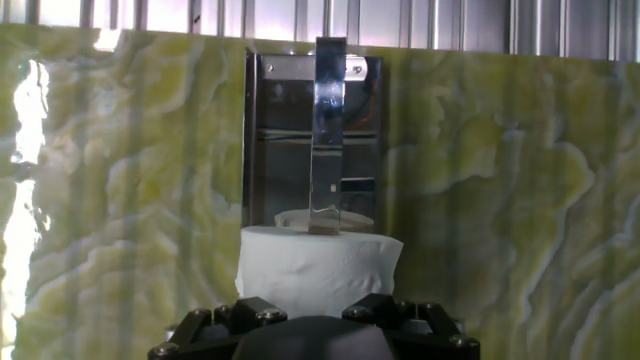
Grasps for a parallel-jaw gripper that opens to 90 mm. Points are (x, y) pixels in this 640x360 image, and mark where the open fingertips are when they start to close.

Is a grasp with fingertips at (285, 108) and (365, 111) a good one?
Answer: Yes

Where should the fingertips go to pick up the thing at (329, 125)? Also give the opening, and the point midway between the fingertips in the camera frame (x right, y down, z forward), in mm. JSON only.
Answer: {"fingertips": [[293, 131], [356, 135]], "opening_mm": 38, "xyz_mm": [1, -26, 272]}

